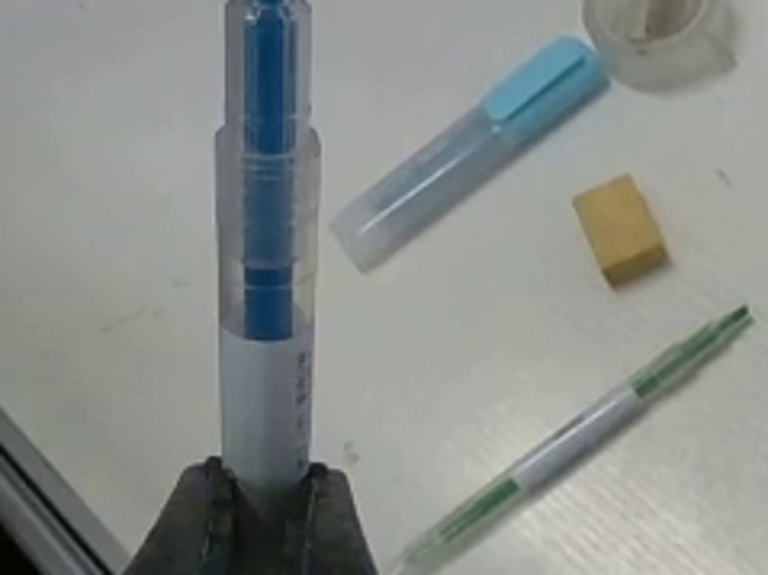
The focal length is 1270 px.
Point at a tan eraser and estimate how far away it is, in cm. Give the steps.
Position in the image: (621, 229)
Opposite edges: (598, 185), (644, 276)
Size in pixels = √((644 − 598)² + (276 − 185)²) = 102 px
Actual size ≈ 3.6 cm
Distance = focal length × actual size / size in pixels = 1270 × 3.6 / 102 = 44.8 cm
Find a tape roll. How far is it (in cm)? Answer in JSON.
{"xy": [660, 14], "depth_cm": 44.5}
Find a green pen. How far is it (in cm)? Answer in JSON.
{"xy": [580, 441], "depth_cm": 40.9}
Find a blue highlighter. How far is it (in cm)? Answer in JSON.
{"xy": [467, 152], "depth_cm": 47.0}
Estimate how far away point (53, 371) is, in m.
0.530
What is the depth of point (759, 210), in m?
0.420
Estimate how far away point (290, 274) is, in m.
0.123
